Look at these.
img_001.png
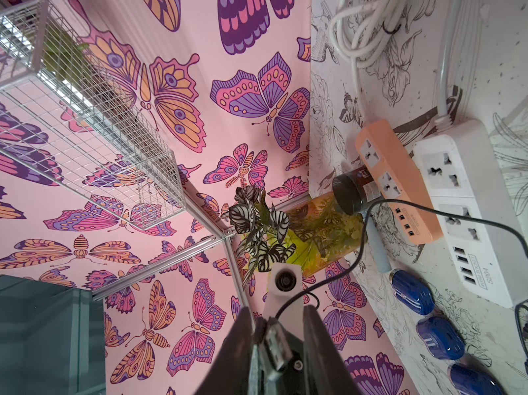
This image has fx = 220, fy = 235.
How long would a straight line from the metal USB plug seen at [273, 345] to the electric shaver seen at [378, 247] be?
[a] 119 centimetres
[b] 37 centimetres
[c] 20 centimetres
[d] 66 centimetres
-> b
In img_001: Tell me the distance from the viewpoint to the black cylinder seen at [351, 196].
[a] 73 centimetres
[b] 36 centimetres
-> b
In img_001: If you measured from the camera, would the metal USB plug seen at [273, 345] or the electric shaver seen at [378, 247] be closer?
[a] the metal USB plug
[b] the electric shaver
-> a
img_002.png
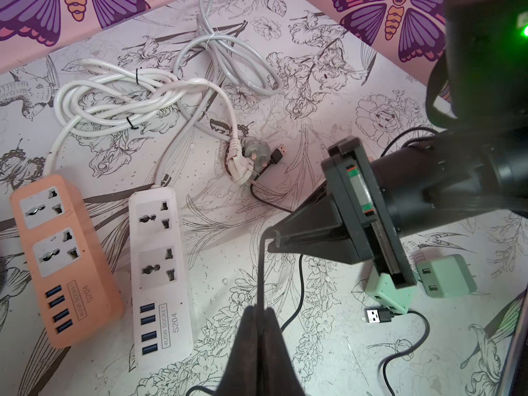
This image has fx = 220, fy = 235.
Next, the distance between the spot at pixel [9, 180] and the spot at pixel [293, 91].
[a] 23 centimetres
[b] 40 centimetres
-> b
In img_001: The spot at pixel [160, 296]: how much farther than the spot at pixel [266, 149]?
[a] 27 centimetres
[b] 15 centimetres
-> a
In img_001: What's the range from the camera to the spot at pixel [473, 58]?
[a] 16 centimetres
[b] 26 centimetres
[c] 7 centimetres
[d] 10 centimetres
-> a
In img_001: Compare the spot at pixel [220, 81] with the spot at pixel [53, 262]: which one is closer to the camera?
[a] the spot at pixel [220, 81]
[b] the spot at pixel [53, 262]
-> a
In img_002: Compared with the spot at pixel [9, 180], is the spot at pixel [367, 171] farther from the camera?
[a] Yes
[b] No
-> b
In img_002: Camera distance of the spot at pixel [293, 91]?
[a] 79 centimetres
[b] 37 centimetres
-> b
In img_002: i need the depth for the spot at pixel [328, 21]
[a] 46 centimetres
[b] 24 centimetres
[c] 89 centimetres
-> a
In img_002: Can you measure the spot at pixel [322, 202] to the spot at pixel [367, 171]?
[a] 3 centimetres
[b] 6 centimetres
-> a
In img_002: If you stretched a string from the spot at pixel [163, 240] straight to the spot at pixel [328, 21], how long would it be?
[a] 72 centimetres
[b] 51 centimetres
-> b
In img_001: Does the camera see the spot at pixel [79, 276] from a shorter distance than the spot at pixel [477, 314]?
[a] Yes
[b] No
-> b
